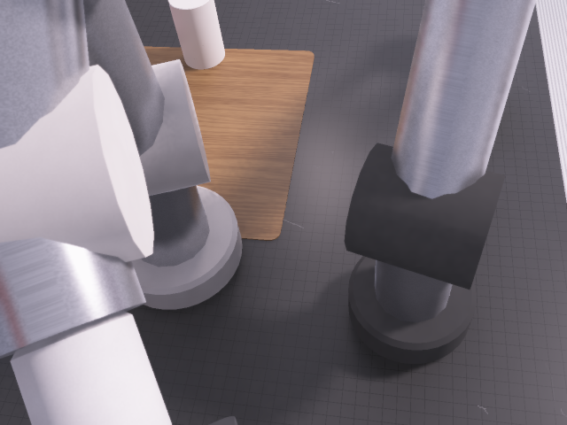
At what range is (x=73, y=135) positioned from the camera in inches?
9.22

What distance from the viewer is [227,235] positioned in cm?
52.5

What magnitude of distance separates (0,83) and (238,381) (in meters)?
0.327

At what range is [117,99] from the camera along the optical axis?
296mm

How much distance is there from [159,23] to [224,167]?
27.9cm

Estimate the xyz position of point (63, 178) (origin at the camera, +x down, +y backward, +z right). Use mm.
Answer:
(-13, -233, -86)

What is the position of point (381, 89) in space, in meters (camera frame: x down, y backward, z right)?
(-0.138, -0.669, 0.110)

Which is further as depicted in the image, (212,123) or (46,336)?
(212,123)

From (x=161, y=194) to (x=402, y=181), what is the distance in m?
0.179

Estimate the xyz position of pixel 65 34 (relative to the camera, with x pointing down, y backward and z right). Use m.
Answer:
(-0.070, -0.235, -0.086)

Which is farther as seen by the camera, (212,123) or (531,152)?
(212,123)

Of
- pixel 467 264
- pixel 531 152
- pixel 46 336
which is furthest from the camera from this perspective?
pixel 531 152

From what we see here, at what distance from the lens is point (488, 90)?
0.333 metres

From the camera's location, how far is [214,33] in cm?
68.8

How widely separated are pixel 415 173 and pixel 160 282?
0.809 ft

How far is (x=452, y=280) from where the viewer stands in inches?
14.84

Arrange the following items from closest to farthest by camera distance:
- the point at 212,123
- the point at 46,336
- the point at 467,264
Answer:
the point at 46,336
the point at 467,264
the point at 212,123

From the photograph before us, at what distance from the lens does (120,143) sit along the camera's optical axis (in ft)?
0.907

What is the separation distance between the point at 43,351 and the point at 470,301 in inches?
13.12

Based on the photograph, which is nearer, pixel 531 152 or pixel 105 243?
pixel 105 243

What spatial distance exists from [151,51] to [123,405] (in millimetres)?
582

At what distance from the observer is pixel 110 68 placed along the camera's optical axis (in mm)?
305

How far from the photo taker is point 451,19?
321mm
